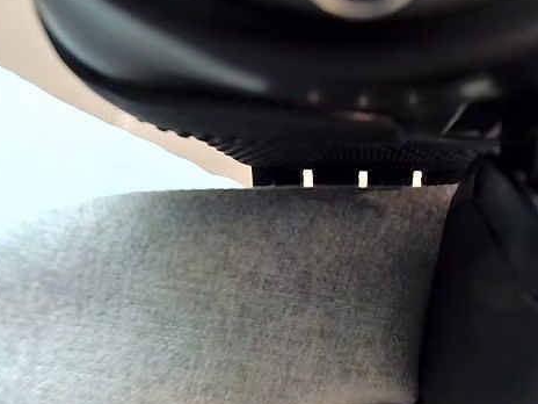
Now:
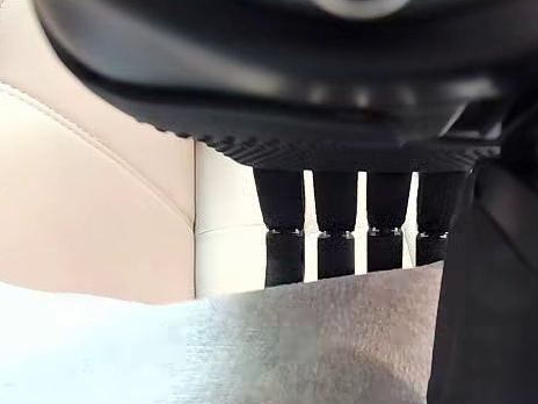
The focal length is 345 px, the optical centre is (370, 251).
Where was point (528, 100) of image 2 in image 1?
on the gripper
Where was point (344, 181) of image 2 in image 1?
on the gripper
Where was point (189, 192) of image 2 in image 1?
hidden
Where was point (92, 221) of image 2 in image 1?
hidden
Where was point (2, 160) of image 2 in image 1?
hidden
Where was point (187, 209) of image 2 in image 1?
hidden
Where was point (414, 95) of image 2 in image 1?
on the gripper
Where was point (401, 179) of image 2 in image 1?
on the gripper
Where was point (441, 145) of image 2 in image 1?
on the gripper
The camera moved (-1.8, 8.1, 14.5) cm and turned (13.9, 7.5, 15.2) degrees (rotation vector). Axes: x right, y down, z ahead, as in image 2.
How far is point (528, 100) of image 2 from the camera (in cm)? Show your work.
Match in image 1: it moves with the camera, so can't triangulate
Estimated depth ≈ 4.8 cm
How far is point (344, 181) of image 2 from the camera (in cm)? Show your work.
Match in image 1: it moves with the camera, so can't triangulate
Estimated depth ≈ 11.2 cm
